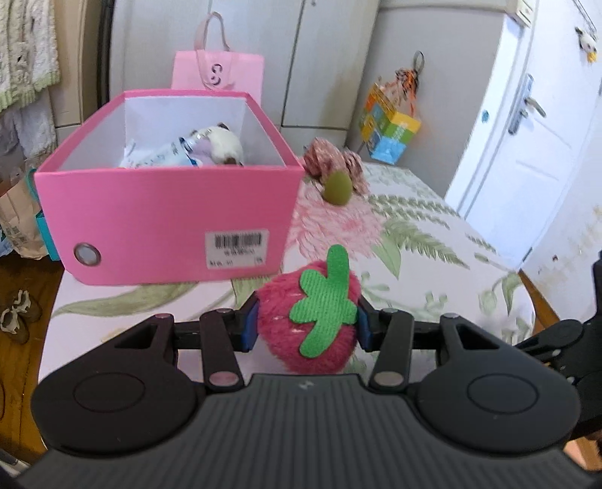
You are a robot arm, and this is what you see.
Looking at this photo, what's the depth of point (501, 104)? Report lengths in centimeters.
62.3 centimeters.

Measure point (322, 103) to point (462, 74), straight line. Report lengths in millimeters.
Approximately 633 millimeters.

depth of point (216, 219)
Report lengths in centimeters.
It's roughly 19.4 centimeters from the lens.

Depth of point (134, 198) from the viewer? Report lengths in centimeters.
Somewhere near 16.1 centimeters.

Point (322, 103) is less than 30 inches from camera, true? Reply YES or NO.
NO

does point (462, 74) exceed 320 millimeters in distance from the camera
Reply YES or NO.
YES

